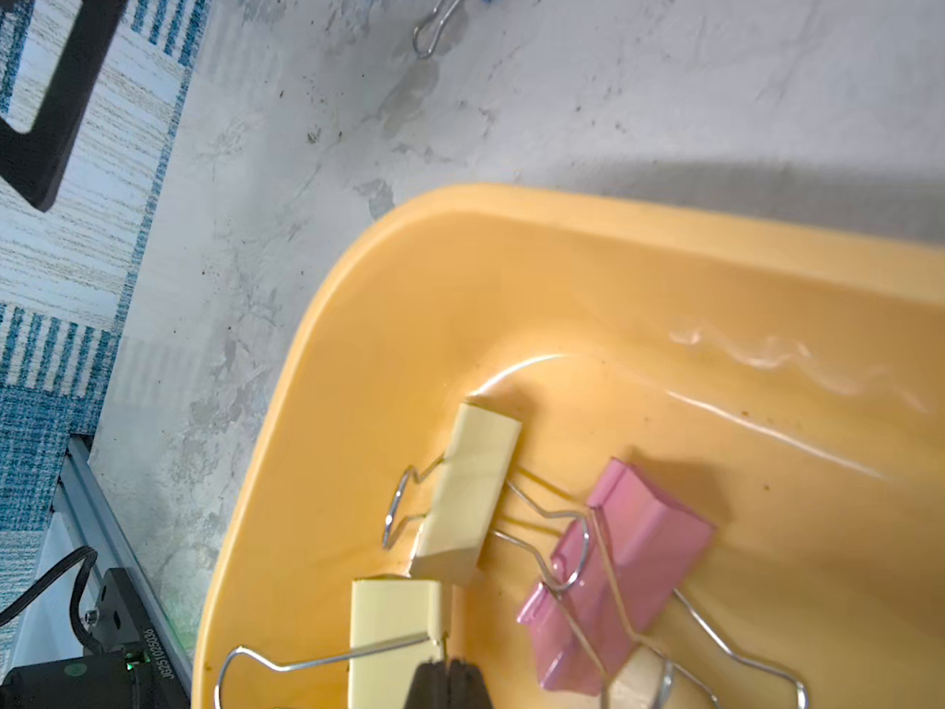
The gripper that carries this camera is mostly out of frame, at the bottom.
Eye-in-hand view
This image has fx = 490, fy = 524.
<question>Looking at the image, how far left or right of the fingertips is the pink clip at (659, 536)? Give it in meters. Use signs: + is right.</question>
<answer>0.048</answer>
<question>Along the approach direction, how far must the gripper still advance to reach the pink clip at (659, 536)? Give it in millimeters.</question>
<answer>26</answer>
